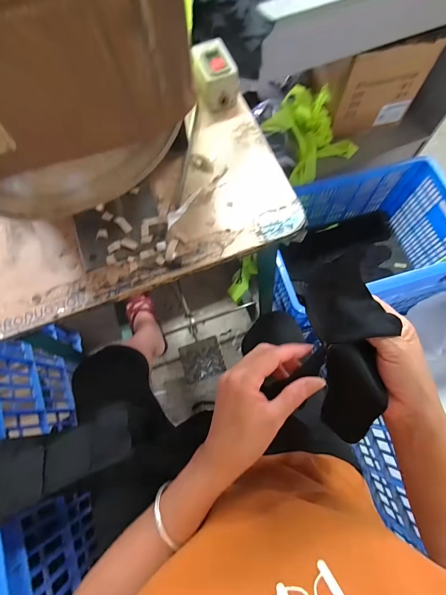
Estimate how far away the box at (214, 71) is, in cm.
46.8
